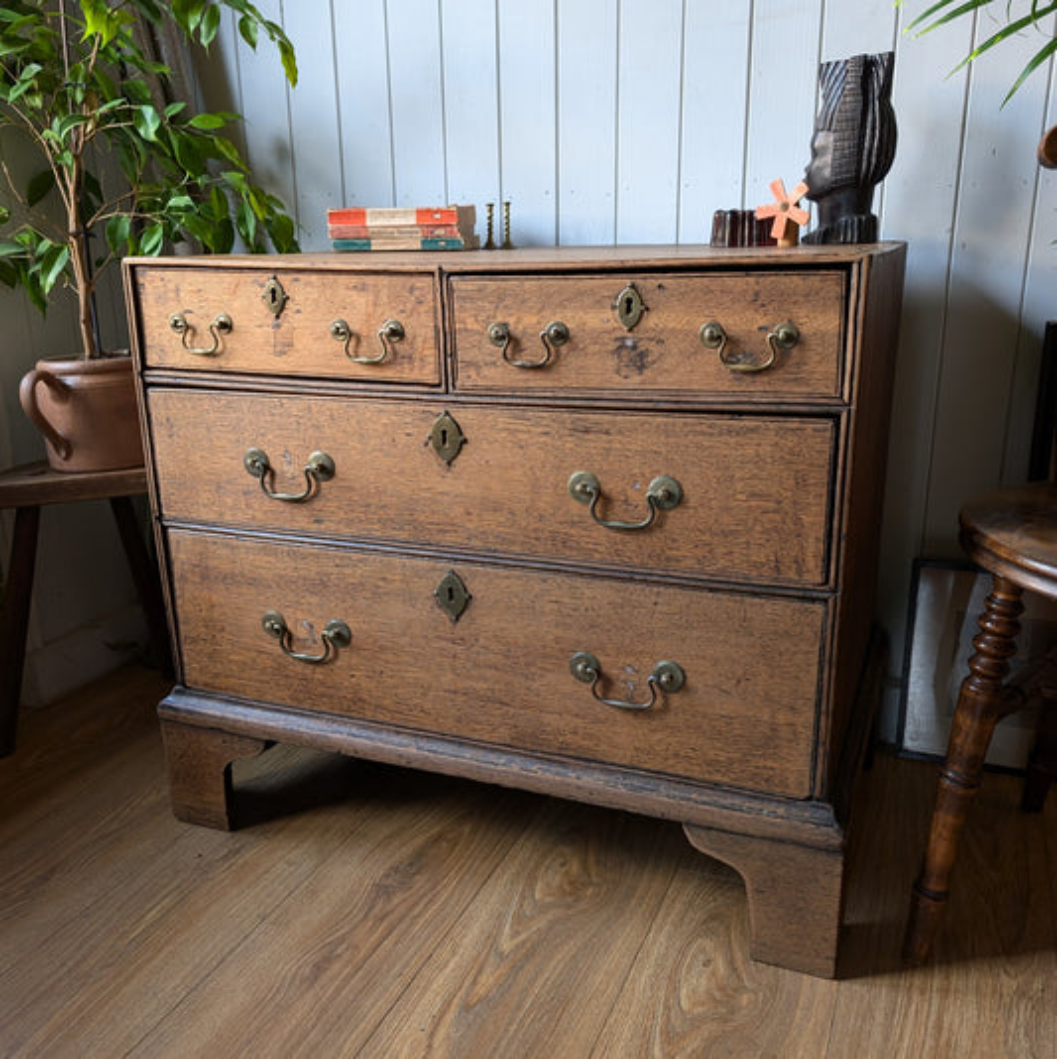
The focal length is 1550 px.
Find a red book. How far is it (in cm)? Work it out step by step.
Location: (405, 215)
Endpoints: (328, 217), (474, 215)
Size in pixels = √((474 - 328)² + (217 - 215)²) = 146 px
Actual size ≈ 19.7 cm
Depth = focal length · actual size / size in pixels = 1550 · 19.7 / 146 = 209.1 cm
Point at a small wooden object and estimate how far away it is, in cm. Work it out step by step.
Location: (786, 213)
Endpoints: (784, 185), (784, 244)
Size in pixels = 244 - 185 = 59 px
Actual size ≈ 7.4 cm
Depth = focal length · actual size / size in pixels = 1550 · 7.4 / 59 = 194.4 cm
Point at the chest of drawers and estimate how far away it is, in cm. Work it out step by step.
Location: (536, 530)
Endpoints: (149, 423), (869, 619)
Size in pixels = √((869 - 149)² + (619 - 423)²) = 746 px
Actual size ≈ 87.7 cm
Depth = focal length · actual size / size in pixels = 1550 · 87.7 / 746 = 182.2 cm
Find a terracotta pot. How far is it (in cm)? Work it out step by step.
Location: (86, 413)
Endpoints: (36, 365), (141, 465)
Size in pixels = √((141 - 36)² + (465 - 365)²) = 145 px
Actual size ≈ 20.5 cm
Depth = focal length · actual size / size in pixels = 1550 · 20.5 / 145 = 219.1 cm
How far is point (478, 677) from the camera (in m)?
1.905
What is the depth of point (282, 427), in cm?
190.5
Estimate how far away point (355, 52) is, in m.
2.316
